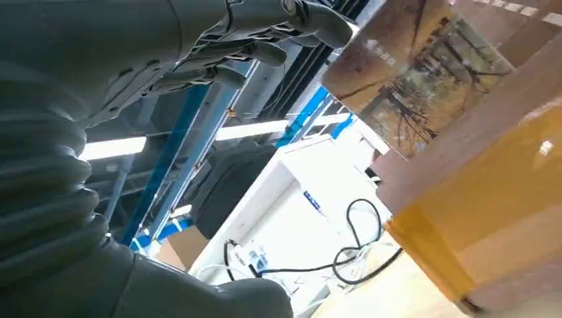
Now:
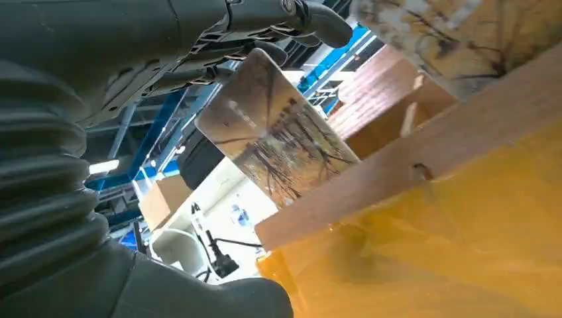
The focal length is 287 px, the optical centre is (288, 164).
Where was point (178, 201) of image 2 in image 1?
[192, 255]
